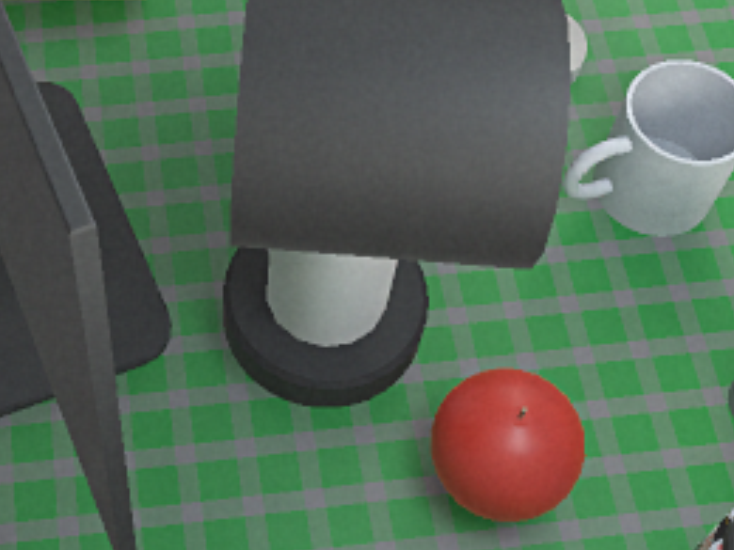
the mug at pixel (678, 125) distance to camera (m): 0.944
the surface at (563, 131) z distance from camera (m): 0.439
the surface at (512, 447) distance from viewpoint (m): 0.767
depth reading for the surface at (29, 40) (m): 0.954
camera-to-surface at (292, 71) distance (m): 0.433
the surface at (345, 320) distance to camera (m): 0.802
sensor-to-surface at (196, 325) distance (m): 0.864
